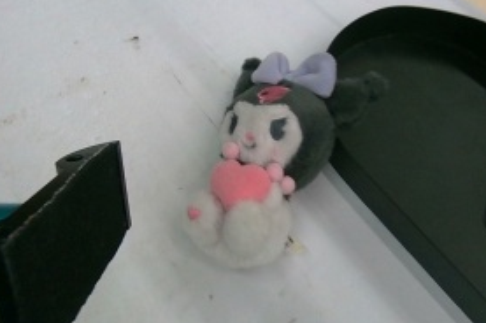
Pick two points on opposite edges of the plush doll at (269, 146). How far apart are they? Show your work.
True size: about 12.2 cm
Edges: (205, 251), (327, 54)
Size in pixels = sqrt((327 - 205)^2 + (251 - 54)^2) = 232 px
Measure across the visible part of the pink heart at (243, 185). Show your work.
True size: about 2.8 cm
Edges: (211, 185), (269, 185)
Size in pixels = 269 - 211 = 58 px
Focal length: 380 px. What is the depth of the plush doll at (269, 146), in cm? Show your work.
Depth = focal length * true size / size in pixels = 380 * 12.2 / 232 = 20.0 cm
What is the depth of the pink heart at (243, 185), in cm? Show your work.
Depth = focal length * true size / size in pixels = 380 * 2.8 / 58 = 18.3 cm
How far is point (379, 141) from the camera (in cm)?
25.1
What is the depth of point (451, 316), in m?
0.203
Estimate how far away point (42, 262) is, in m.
0.062
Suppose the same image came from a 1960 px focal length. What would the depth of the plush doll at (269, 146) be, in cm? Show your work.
Depth = focal length * true size / size in pixels = 1960 * 12.2 / 232 = 103.1 cm
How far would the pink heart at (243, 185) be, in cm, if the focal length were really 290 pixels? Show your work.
Depth = focal length * true size / size in pixels = 290 * 2.8 / 58 = 14.0 cm
